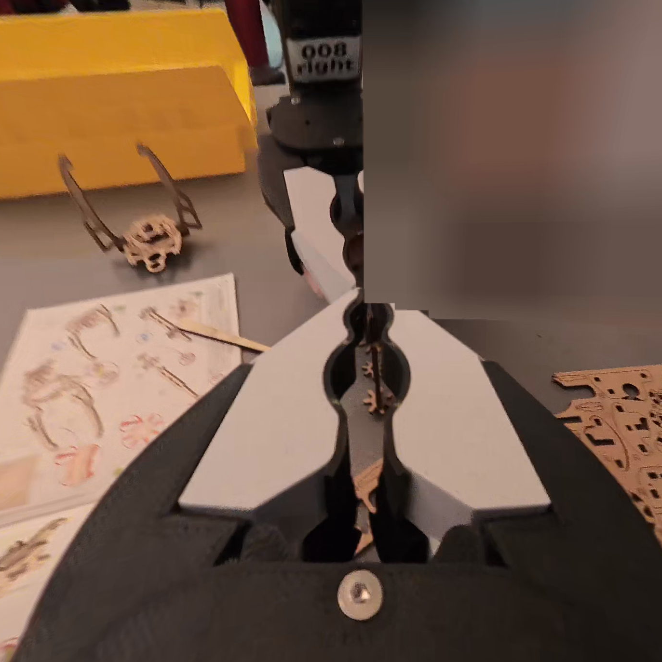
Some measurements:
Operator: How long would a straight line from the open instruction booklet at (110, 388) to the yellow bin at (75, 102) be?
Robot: 25.6 cm
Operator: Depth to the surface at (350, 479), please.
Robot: 19.9 cm
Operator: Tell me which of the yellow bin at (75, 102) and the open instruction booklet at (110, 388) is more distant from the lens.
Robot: the yellow bin
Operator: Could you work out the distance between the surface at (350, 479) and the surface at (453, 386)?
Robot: 13.0 cm
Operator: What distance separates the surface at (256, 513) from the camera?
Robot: 6.6 cm
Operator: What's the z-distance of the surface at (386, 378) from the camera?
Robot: 11.0 cm
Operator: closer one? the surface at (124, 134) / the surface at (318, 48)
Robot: the surface at (318, 48)
